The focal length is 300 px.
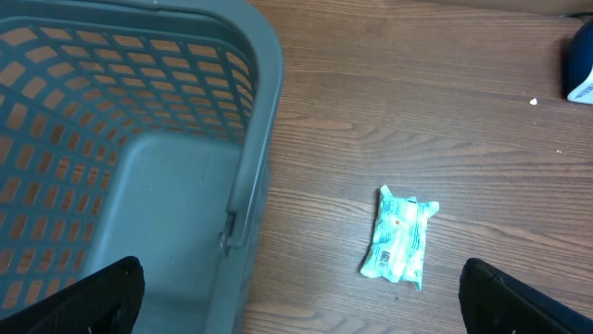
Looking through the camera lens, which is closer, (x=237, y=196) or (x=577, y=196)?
(x=237, y=196)

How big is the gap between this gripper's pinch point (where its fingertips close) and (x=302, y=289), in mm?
355

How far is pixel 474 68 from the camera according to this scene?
1.623 feet

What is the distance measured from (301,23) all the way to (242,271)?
0.48 metres

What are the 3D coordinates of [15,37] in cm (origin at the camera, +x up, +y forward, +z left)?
(11.4, 26.1, 24.8)

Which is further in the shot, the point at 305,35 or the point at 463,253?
the point at 305,35

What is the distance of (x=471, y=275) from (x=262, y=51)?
17.6cm

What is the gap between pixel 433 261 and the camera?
0.42 meters

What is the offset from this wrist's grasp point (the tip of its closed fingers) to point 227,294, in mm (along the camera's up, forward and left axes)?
(-39, 78, 40)

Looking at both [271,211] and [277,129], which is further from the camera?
[277,129]

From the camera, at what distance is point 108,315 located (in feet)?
0.26

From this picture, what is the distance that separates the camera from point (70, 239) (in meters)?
0.39

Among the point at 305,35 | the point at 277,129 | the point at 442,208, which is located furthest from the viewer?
the point at 305,35

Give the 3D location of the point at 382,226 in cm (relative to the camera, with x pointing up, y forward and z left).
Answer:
(-8.2, 42.2, -11.7)

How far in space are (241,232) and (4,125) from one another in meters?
0.28

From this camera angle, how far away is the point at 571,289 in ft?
1.32

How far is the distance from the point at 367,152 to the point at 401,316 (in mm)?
236

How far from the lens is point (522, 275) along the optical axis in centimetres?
41.0

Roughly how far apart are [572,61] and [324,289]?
0.52 meters

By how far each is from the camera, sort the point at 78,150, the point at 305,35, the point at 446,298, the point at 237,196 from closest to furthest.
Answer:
the point at 237,196
the point at 78,150
the point at 446,298
the point at 305,35

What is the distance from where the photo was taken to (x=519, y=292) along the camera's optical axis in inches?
2.69

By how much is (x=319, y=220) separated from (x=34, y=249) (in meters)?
0.35

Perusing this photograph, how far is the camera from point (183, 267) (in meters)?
0.43

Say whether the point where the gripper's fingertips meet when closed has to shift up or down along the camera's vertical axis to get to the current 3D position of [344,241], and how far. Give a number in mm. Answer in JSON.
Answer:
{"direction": "down", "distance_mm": 72}

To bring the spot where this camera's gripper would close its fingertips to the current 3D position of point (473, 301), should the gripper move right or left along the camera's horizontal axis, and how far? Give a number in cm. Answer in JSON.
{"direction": "right", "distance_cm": 4.9}

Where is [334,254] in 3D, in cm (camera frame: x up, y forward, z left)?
(-12.4, 43.2, -5.1)

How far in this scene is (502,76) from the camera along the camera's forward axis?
0.49 m
